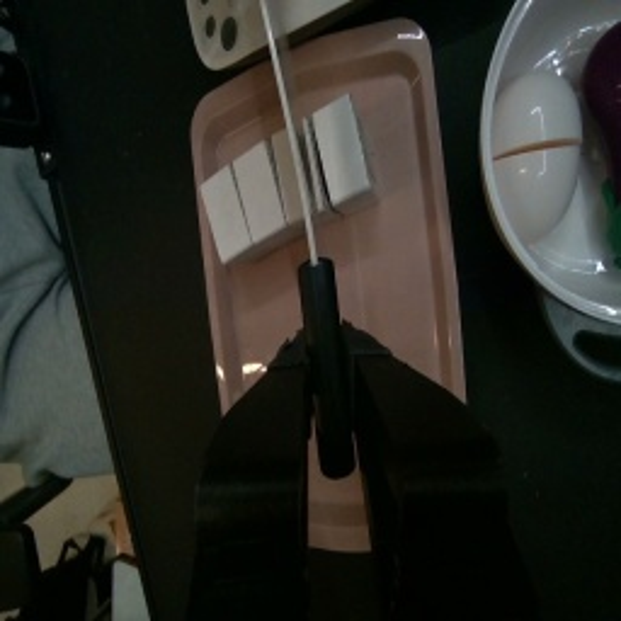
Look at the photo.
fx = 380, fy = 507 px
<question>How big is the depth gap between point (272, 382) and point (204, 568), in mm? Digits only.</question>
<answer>34</answer>
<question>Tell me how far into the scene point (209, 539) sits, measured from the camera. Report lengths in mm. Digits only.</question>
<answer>72</answer>
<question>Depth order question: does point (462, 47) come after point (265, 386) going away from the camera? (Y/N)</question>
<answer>Y.</answer>
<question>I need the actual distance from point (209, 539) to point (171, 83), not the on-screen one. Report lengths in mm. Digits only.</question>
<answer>254</answer>
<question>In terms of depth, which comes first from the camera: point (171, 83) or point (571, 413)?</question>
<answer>point (571, 413)</answer>
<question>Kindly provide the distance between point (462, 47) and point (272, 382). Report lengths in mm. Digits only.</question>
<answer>182</answer>
